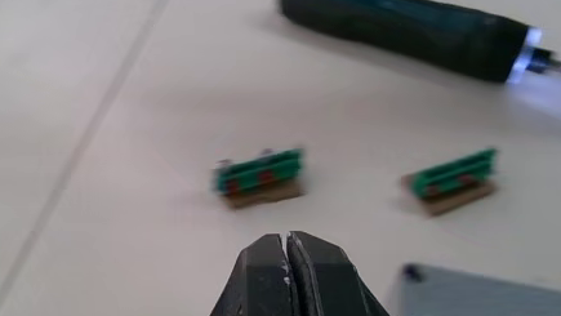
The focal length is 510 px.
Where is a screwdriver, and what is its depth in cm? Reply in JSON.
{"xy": [475, 43], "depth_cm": 30.7}
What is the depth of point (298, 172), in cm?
26.8
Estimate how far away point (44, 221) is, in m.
0.26
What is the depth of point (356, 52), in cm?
34.9
